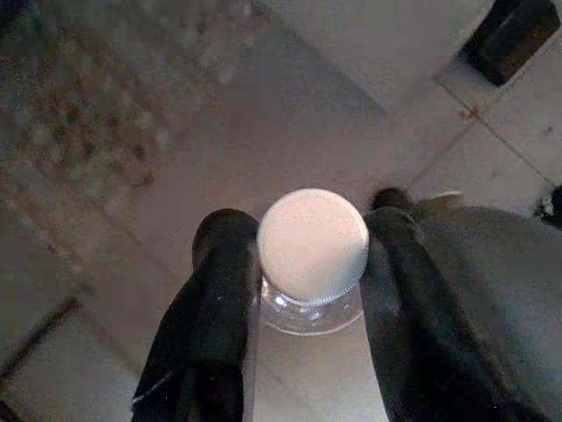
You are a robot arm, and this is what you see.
Is the spot at pixel [376, 85] nearer the camera than the spot at pixel [90, 66], or is it the reverse? Format: JSON Answer: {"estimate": "spot at pixel [376, 85]"}
From the viewpoint of this shot, is the spot at pixel [288, 92] under 20 inches away? Format: JSON Answer: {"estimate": false}
Okay, the spot at pixel [58, 177] versus the spot at pixel [198, 272]: which one's closer to the camera? Format: JSON Answer: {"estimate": "spot at pixel [198, 272]"}
Is the spot at pixel [89, 81] nearer than 41 inches to the camera or not? Format: JSON Answer: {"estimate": true}
Tell me how far into the scene the spot at pixel [80, 268] sits, measured from the camera. In inches, please. Format: JSON Answer: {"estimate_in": 28.9}
